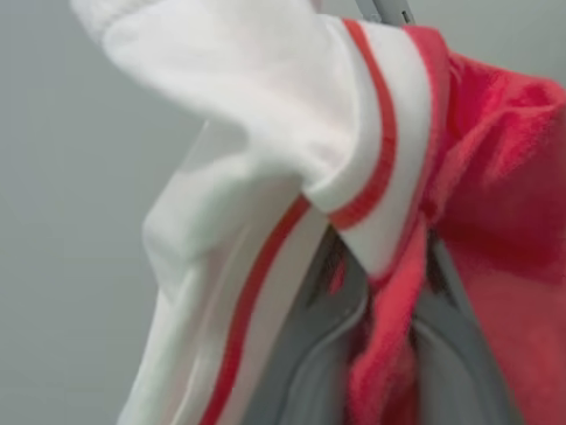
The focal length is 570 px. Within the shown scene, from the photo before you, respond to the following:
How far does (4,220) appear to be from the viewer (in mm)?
455

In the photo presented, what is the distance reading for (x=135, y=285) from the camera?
52.1cm

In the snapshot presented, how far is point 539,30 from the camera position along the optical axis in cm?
91.9

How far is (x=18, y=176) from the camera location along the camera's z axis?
0.459 metres

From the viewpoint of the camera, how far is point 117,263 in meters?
0.510

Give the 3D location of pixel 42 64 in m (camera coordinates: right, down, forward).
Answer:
(-0.184, -0.116, 0.464)

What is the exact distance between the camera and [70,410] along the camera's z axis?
19.39 inches

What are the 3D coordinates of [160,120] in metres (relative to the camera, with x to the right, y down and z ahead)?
(-0.107, -0.083, 0.524)

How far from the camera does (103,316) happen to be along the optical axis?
1.658ft

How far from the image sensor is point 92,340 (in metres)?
0.500

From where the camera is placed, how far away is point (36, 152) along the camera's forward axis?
46.5 centimetres

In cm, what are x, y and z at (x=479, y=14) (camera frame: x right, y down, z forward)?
(29.5, -29.9, 80.8)
